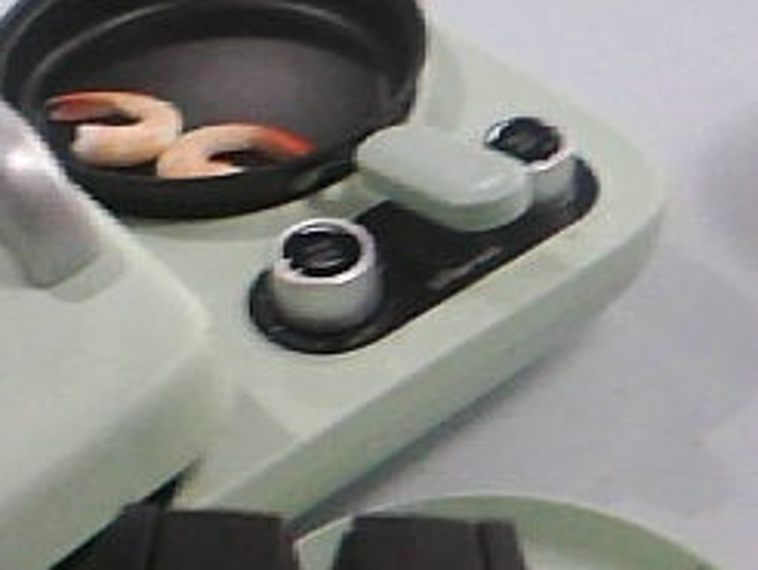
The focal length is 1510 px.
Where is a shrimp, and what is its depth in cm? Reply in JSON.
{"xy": [127, 130], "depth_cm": 54.2}
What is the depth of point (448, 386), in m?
0.465
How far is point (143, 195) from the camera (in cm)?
50.5
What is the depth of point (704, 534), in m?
0.471
